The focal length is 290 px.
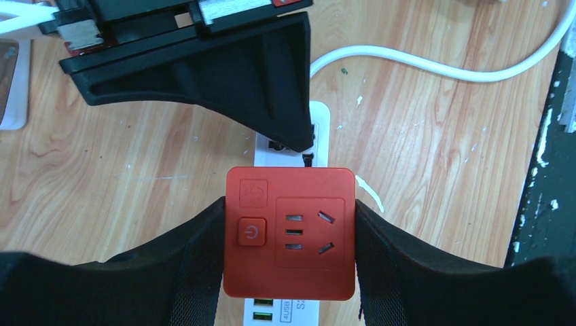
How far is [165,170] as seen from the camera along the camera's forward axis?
8.90 inches

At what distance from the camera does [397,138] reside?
22.4 cm

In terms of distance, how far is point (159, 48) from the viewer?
10.8cm

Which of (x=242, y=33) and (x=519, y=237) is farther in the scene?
(x=519, y=237)

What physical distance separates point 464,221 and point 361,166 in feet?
0.289

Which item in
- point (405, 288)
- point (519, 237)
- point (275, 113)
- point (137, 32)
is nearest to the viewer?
point (405, 288)

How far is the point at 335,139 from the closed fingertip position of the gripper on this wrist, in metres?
0.091

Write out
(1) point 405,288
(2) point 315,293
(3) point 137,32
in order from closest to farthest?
(1) point 405,288 → (3) point 137,32 → (2) point 315,293

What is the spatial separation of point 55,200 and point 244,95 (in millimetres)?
193

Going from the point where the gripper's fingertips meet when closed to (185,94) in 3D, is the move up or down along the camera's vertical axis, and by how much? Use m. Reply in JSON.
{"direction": "up", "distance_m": 0.048}

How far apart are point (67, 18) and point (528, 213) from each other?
289 millimetres

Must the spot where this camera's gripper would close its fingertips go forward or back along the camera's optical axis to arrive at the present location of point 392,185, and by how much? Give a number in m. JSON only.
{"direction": "forward", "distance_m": 0.072}

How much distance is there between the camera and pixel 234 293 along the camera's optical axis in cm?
12.9

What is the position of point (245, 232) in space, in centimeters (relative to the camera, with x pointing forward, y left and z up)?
(12.9, 2.1, -2.9)

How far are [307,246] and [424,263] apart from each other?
0.215ft

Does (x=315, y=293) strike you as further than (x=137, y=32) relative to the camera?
Yes

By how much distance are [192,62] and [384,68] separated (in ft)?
0.518

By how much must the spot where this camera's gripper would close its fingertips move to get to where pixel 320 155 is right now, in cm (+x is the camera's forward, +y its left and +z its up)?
(5.5, -2.0, 2.6)

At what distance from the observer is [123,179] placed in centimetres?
22.6

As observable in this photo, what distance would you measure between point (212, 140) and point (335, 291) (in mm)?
148

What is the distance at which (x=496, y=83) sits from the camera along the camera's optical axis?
224 millimetres

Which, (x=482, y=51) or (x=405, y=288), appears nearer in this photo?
(x=405, y=288)

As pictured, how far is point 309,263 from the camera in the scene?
5.07 inches

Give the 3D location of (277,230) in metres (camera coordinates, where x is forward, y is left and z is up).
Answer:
(0.130, 0.007, -0.029)

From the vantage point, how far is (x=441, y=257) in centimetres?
7.6

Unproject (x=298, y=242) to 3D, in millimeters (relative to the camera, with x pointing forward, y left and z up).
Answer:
(129, -2, -33)

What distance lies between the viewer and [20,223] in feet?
0.740
